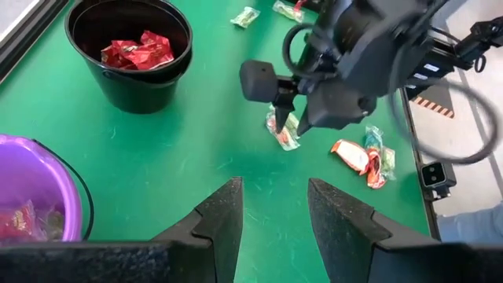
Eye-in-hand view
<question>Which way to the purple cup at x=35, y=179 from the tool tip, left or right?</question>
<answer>Left.</answer>
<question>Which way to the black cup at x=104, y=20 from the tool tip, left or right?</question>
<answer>Left.</answer>
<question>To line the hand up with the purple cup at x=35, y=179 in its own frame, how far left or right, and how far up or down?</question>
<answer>21.9 cm to the left, then 5.9 cm down.</answer>
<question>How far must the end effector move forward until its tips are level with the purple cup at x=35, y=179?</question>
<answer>11.8 cm.</answer>
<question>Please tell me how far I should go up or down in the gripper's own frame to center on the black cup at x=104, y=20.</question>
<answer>9.7 cm up.</answer>
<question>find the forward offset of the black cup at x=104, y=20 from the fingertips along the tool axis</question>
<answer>29.6 cm.</answer>
